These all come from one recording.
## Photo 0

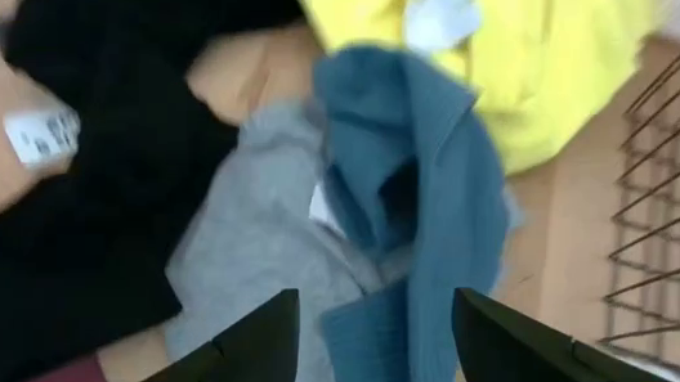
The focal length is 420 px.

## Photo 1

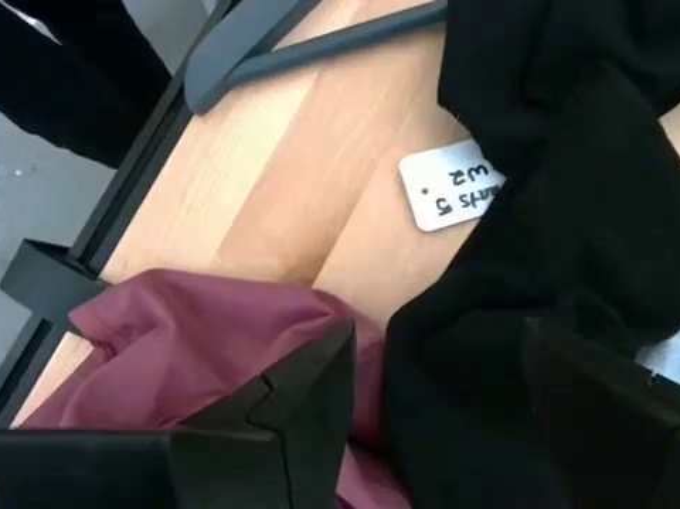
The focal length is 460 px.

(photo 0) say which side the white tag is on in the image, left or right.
left

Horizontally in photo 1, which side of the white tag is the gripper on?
left

